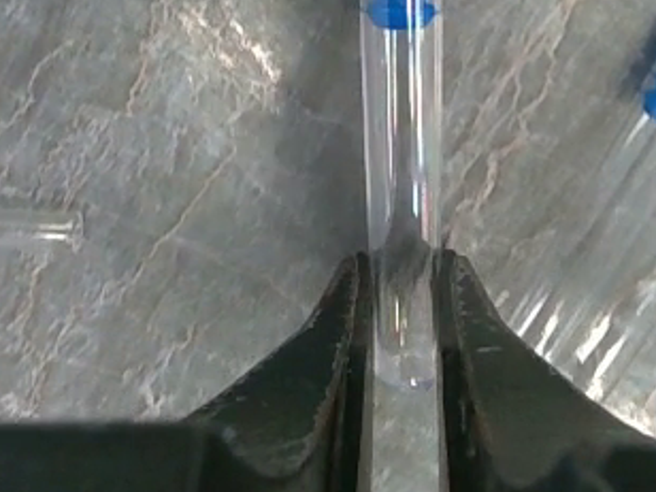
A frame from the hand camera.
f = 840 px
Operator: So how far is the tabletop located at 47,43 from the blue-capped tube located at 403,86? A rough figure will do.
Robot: 6 cm
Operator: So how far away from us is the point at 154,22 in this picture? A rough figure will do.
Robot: 14 cm
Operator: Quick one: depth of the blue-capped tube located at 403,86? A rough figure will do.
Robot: 13 cm
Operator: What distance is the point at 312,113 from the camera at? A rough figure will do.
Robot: 14 cm
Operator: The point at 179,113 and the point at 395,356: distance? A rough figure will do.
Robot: 6 cm
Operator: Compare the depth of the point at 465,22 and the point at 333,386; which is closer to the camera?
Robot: the point at 333,386
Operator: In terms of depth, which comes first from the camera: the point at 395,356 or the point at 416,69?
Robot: the point at 416,69
